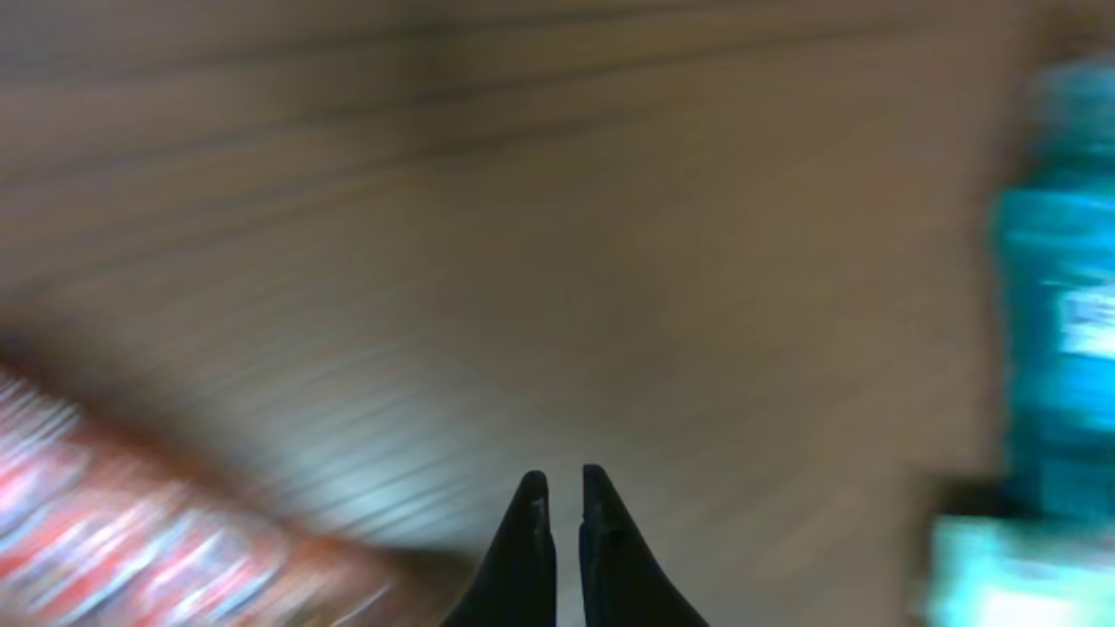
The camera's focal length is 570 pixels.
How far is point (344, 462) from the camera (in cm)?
18.9
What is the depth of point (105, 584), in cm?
18.0
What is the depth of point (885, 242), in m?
0.219
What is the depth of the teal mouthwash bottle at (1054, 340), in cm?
23.1
